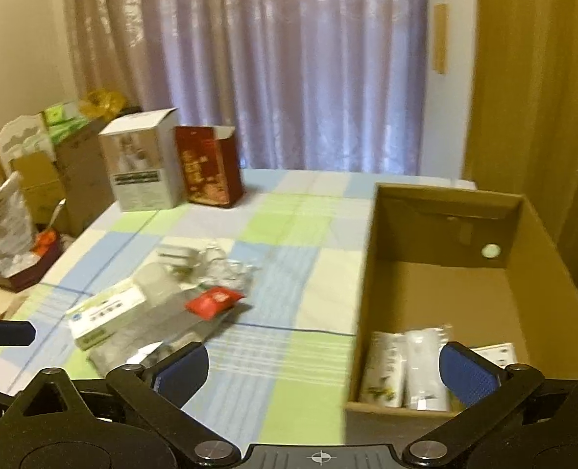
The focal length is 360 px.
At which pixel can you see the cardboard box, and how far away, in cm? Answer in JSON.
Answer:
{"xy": [444, 290], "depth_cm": 46.3}

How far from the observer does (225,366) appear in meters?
0.398

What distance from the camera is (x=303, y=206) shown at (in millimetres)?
685

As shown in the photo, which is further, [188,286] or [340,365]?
[188,286]

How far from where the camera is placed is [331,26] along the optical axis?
52.10 inches

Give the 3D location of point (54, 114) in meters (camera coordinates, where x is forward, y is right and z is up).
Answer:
(1.283, -1.012, 0.527)

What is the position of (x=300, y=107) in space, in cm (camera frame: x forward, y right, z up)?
(157.3, 4.2, 56.6)

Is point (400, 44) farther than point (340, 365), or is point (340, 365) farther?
point (400, 44)

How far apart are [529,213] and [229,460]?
465 millimetres

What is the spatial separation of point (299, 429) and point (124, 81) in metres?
1.830

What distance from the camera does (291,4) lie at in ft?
4.305

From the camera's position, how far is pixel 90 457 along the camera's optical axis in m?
0.048

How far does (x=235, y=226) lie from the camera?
645mm

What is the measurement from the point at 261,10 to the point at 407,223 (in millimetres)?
1293

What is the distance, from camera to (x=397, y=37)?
1.269m

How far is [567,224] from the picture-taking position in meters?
0.708

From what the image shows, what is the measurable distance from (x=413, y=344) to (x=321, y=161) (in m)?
1.413

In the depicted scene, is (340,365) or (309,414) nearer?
(309,414)
